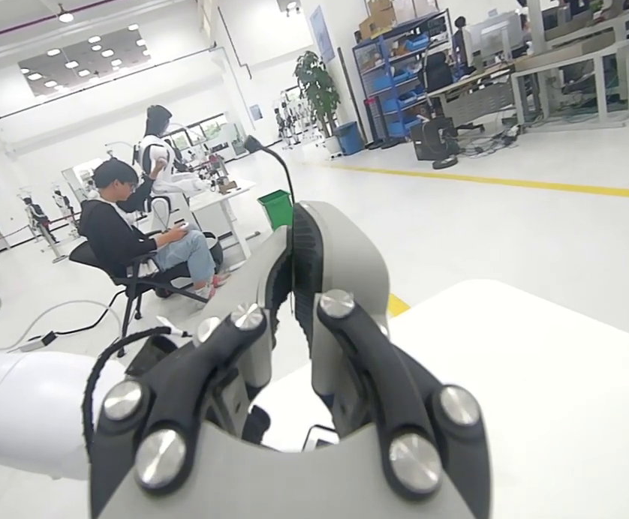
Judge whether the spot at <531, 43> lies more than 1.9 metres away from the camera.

Yes

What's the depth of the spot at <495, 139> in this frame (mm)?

3522 millimetres, roughly.

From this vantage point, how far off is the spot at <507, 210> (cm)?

Estimated at 226.0 centimetres.

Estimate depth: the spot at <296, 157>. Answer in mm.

Around 6268 millimetres.

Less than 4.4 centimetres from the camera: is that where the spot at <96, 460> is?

No

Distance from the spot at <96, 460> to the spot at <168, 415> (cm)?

Just about 1.4 centimetres.

